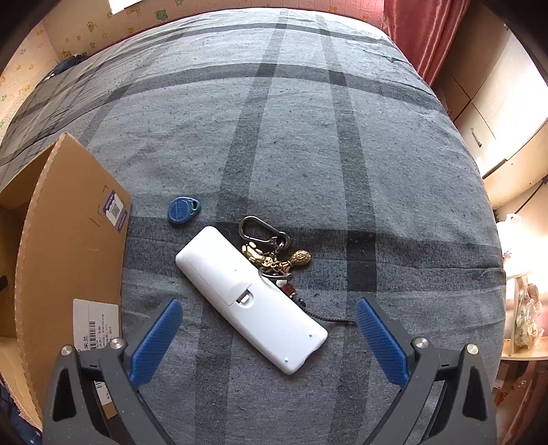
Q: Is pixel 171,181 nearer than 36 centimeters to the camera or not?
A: Yes
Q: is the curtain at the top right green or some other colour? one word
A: Red
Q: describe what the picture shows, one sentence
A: A gripper with blue pads reaches over a grey checked cloth holding a long white device, a metal clip with charms, a small blue round tag and an open cardboard box.
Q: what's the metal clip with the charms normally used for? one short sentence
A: It's normally used to clip keys or small items onto a bag or belt loop.
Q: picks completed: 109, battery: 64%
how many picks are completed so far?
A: 109 picks
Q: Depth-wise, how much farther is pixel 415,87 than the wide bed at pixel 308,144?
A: ~5.0 centimeters
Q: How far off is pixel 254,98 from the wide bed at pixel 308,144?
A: ~11.0 centimeters
